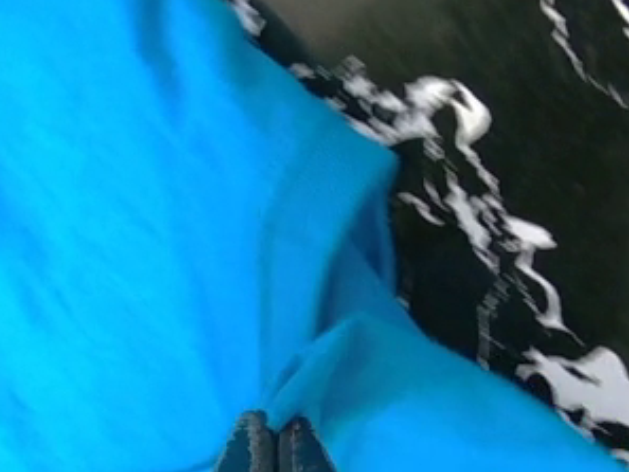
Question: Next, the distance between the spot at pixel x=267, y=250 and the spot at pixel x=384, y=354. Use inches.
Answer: ~1.3 inches

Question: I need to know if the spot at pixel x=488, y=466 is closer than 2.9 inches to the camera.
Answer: no

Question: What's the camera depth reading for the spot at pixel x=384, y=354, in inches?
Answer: ~6.9 inches

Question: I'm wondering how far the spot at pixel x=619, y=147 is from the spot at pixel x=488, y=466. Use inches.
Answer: ~2.8 inches

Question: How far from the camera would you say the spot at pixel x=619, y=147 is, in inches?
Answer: ~6.7 inches

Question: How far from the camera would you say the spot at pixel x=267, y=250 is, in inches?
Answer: ~7.0 inches

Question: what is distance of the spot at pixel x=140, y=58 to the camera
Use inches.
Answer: ~7.1 inches

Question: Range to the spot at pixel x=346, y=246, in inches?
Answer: ~6.8 inches

